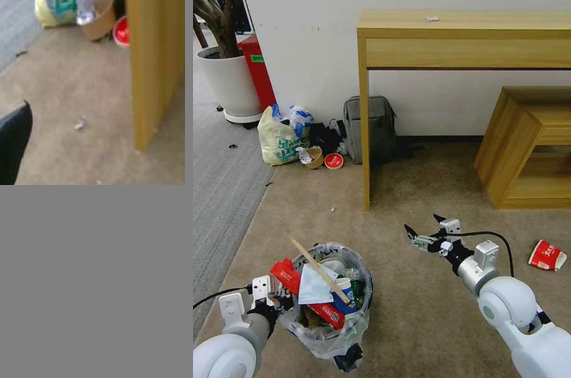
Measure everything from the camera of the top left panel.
I'd like to know which is nearer the camera: the desk leg at <156, 14> or the spot at <34, 90>.
desk leg at <156, 14>
Quick one: the spot at <2, 23> nearer the lens than the spot at <177, 36>?
Nope
Check if the spot at <15, 3> is closer to camera than the spot at <139, 117>.
Nope
Please report the distance between the lens and the spot at <163, 170>. Give it in cm. Just the number.
62.3
What's the distance from my viewpoint to the spot at <114, 164> (cm)? Just the number.
66.0
